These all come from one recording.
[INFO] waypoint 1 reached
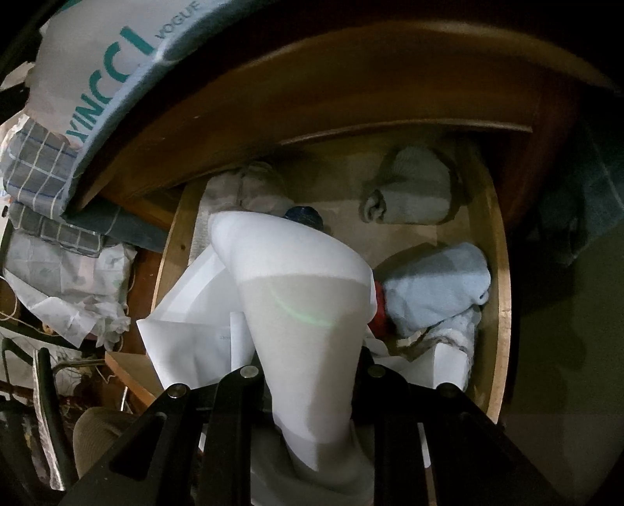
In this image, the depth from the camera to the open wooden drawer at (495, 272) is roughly 5 inches.
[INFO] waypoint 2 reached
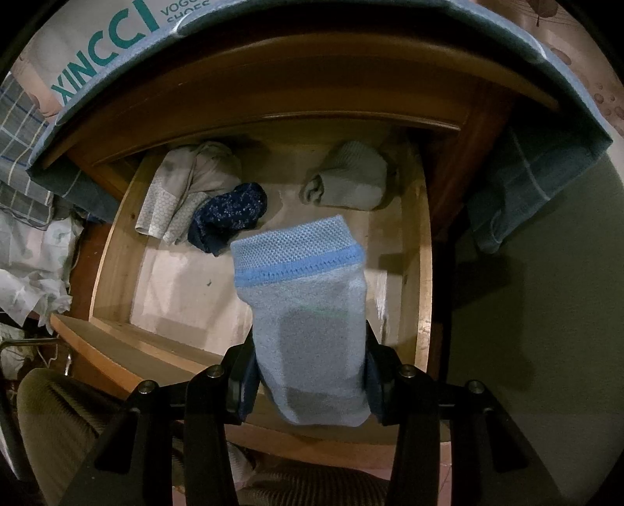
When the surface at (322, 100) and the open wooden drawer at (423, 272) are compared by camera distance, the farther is the open wooden drawer at (423, 272).
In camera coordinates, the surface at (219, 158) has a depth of 10 inches.
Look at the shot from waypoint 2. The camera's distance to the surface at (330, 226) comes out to 3 inches.
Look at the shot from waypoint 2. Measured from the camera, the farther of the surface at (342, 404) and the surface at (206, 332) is the surface at (206, 332).
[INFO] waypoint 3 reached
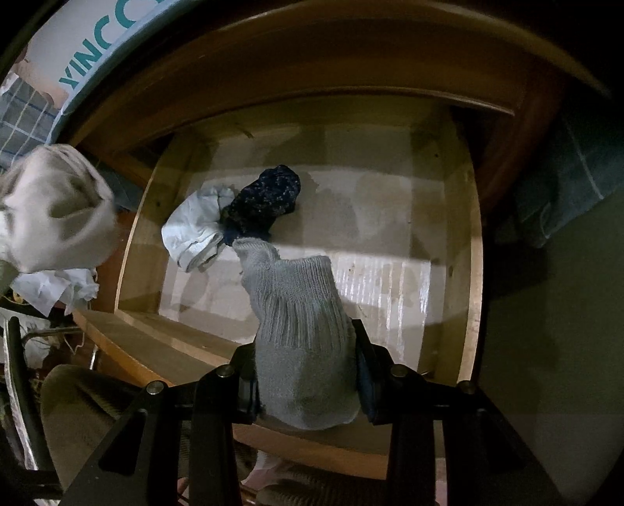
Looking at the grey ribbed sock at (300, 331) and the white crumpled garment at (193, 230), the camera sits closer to the grey ribbed sock.
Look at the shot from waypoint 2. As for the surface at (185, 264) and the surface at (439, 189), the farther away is the surface at (185, 264).
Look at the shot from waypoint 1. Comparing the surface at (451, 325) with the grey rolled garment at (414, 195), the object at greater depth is the grey rolled garment at (414, 195).
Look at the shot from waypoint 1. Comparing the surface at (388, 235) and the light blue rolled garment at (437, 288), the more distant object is the surface at (388, 235).
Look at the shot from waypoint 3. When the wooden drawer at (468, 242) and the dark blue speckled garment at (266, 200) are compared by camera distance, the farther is the dark blue speckled garment.
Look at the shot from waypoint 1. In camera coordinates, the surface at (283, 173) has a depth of 12 inches.
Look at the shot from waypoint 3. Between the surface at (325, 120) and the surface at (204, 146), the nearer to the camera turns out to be the surface at (325, 120).
